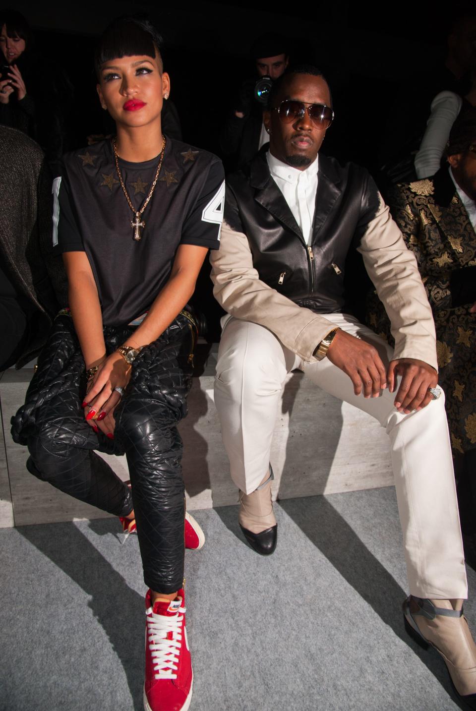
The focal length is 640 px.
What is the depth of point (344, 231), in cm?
156.9
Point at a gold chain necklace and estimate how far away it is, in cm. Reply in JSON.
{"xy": [146, 201], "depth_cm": 142.1}
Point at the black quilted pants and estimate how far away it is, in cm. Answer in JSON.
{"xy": [131, 434], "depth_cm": 123.8}
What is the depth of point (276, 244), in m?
1.550
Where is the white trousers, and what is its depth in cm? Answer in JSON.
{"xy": [407, 437], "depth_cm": 133.0}
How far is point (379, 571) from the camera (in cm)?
147.5
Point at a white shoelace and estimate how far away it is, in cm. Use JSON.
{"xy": [165, 645], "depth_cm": 120.6}
